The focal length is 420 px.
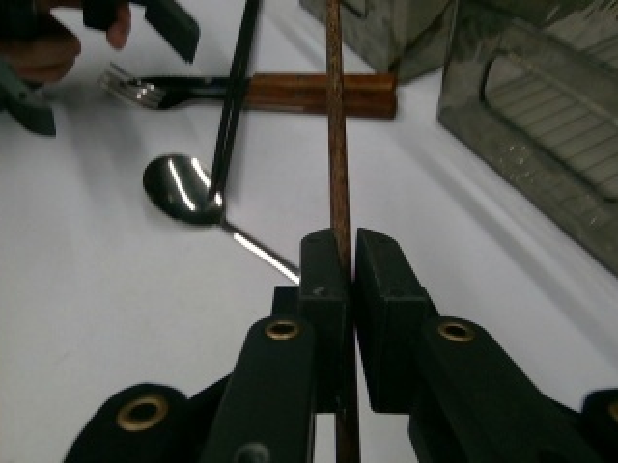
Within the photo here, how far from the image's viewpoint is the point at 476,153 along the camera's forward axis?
230mm

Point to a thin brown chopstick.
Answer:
[335,126]

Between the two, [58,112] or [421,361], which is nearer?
[421,361]

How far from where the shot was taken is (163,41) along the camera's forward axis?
0.35 meters

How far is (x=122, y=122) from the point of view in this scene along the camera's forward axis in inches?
11.35

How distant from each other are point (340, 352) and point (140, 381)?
0.450 ft

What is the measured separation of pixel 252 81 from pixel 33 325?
0.631 ft

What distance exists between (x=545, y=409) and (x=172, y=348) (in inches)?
6.45

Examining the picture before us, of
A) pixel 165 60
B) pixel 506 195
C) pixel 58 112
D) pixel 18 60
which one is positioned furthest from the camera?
pixel 165 60

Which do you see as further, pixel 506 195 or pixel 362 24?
pixel 362 24

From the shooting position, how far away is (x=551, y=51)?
162mm

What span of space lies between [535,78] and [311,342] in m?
0.17

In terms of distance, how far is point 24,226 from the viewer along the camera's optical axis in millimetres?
240

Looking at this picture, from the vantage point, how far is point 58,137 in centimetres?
28.6

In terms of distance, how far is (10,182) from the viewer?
0.867ft

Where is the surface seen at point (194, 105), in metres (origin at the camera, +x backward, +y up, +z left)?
(-0.291, 0.088, 0.080)

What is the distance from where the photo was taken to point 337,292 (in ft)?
0.25

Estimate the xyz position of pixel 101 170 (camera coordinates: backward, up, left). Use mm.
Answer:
(-261, 38, 130)
